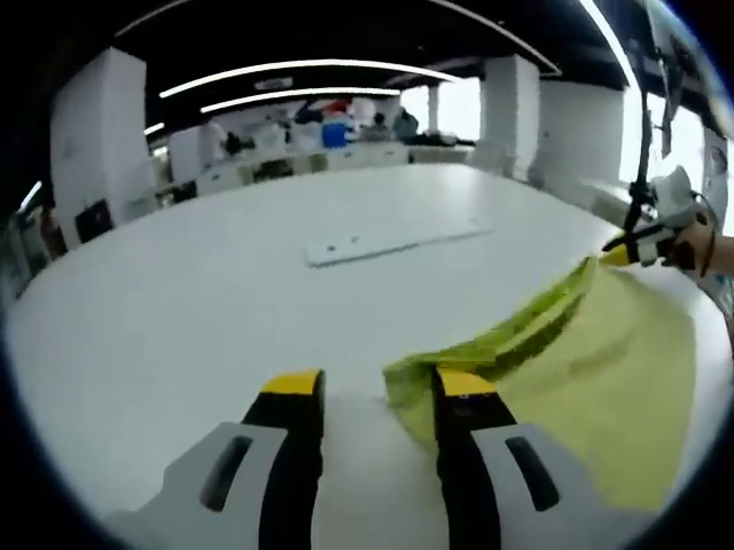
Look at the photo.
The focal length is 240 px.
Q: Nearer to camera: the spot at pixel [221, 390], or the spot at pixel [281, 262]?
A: The spot at pixel [221, 390]
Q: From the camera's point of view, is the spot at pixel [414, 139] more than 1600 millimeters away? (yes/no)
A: Yes
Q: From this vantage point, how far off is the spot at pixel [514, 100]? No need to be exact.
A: ~2566 millimeters
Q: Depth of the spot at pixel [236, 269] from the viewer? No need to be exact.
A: ~249 millimeters
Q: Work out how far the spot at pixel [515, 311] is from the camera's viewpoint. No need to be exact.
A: ~185 millimeters
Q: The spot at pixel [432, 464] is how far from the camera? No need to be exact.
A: ~91 millimeters
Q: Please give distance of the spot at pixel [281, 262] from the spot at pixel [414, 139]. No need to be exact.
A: ~2478 millimeters
